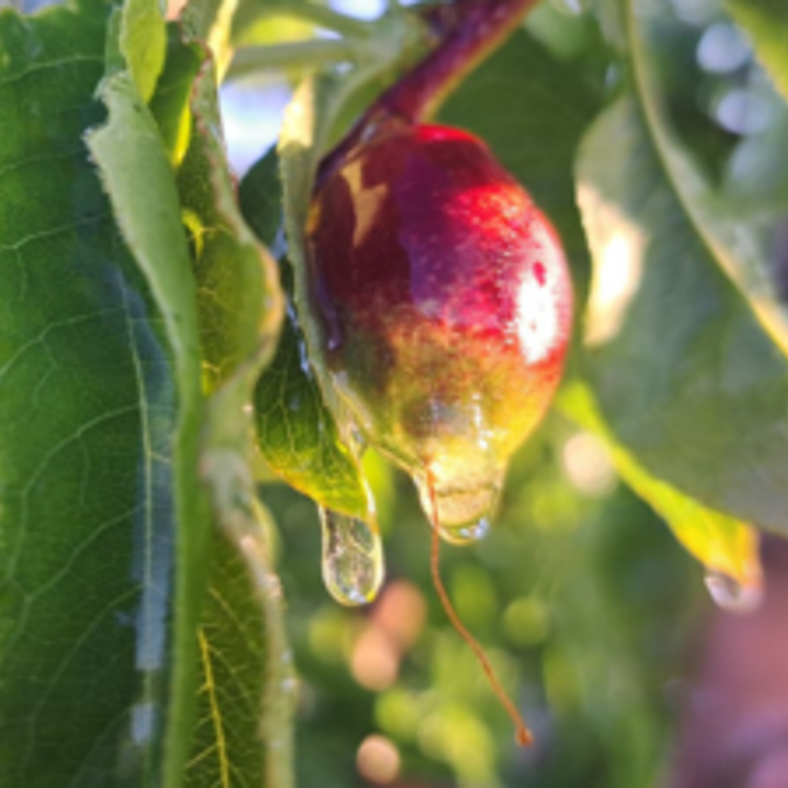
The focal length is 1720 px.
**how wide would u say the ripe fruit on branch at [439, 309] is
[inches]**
0.5in.

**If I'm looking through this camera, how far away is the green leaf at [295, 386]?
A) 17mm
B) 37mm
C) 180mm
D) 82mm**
D

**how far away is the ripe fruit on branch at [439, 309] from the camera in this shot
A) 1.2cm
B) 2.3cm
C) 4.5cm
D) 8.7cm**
D

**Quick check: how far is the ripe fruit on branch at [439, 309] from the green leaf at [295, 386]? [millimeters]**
10mm.

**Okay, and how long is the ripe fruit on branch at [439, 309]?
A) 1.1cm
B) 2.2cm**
B

